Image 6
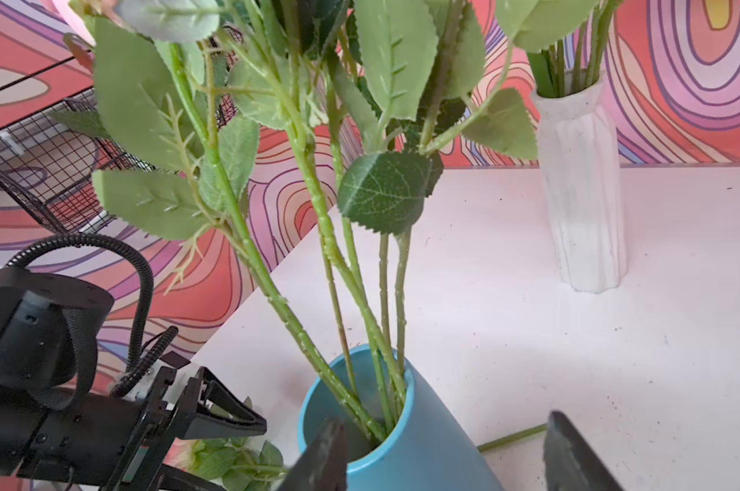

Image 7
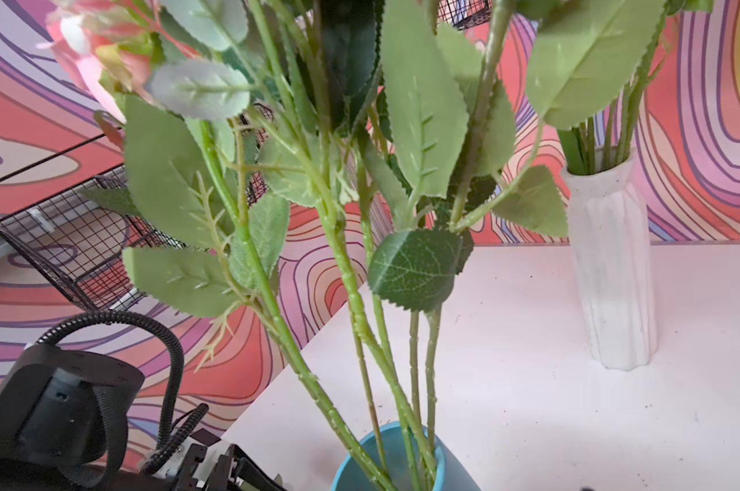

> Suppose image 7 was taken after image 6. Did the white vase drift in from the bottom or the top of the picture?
the top
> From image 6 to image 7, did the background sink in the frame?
yes
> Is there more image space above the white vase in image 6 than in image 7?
no
